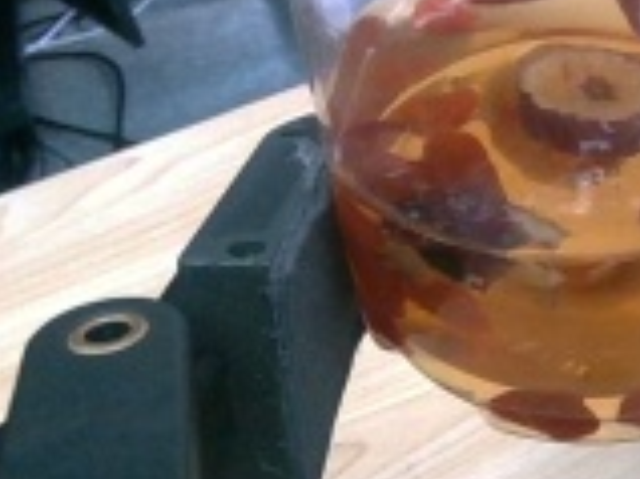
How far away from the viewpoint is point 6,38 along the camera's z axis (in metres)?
1.671

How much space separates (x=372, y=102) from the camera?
7.7 cm

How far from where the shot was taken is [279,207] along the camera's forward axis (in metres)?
0.088

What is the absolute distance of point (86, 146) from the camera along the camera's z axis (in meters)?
1.577

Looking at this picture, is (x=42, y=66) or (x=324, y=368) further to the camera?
(x=42, y=66)

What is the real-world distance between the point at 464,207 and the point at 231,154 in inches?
12.76

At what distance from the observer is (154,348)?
0.074 metres

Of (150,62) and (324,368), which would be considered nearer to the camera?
(324,368)

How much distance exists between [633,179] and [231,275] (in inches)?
1.41

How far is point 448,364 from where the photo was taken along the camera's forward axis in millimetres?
88

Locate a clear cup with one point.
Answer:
[585, 167]

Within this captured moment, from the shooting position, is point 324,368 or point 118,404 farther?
point 324,368

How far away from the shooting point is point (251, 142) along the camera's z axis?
39.7cm

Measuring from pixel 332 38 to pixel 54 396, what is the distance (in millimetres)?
36

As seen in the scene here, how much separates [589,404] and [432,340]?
17 millimetres

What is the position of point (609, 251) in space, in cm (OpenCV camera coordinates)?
(2.5, 0.1, 7.5)

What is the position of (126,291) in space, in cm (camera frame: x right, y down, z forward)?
(-7.0, 1.9, 35.1)

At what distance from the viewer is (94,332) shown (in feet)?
0.254
